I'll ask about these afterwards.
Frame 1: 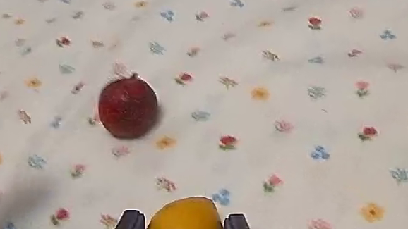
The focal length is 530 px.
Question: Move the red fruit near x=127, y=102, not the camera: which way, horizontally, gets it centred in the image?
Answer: right

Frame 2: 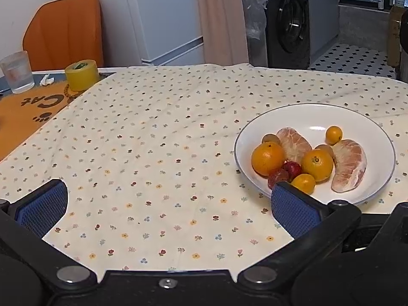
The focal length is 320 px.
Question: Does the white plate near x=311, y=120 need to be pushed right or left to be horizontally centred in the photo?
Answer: left

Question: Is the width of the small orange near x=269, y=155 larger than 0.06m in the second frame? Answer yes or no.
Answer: no

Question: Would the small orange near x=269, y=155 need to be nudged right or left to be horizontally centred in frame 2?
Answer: left

